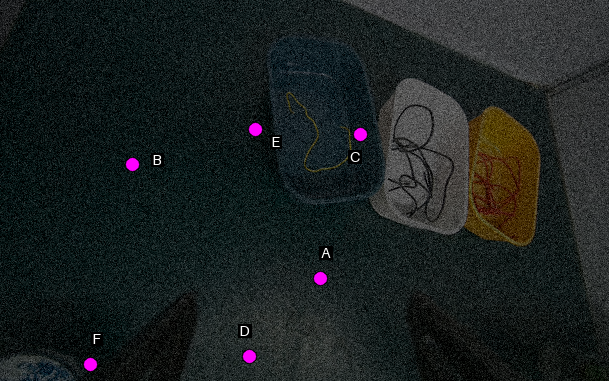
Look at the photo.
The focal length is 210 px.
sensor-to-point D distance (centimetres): 28.3
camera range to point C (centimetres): 36.7
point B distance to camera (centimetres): 28.9
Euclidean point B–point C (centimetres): 34.5
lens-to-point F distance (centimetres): 23.9
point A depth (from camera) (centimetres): 33.0
